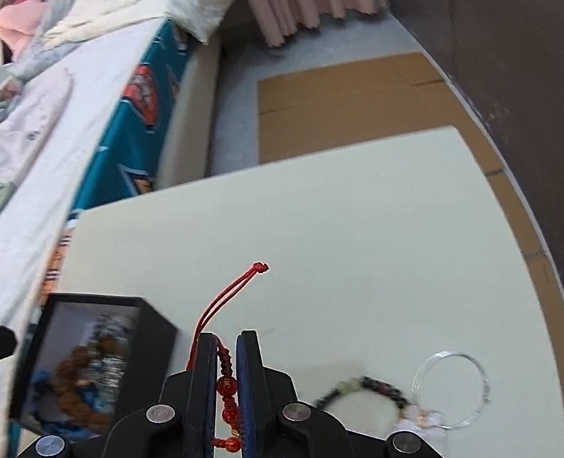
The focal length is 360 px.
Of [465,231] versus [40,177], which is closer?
[465,231]

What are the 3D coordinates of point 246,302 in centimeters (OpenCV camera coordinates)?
(-2.7, 5.7, 27.2)

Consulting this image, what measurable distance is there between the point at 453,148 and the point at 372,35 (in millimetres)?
1358

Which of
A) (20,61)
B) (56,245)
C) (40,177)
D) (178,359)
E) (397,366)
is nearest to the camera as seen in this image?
(397,366)

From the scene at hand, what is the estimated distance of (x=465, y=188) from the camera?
0.280 metres

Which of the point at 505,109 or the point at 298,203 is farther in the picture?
the point at 505,109

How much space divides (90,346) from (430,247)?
27.8 centimetres

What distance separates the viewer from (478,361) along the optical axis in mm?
200

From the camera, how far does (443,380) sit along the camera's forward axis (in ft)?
0.658

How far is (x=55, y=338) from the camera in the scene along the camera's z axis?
0.244 meters

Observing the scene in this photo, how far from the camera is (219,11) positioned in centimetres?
105.7

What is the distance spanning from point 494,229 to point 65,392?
1.187ft

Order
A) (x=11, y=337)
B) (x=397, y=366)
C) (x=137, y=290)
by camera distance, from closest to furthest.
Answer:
(x=11, y=337) → (x=397, y=366) → (x=137, y=290)

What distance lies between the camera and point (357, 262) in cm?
26.9

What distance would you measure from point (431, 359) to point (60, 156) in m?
0.588

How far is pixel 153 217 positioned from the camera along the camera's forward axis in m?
0.355

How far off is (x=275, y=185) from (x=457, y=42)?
3.216ft

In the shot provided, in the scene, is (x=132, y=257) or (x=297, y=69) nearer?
(x=132, y=257)

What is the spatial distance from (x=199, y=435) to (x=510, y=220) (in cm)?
87.5

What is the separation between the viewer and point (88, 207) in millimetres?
430

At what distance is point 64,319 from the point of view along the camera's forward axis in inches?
10.10

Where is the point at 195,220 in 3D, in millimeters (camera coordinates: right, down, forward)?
(-83, -9, 338)

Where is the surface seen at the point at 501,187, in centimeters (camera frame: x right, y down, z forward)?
(56.4, -11.2, 78.7)
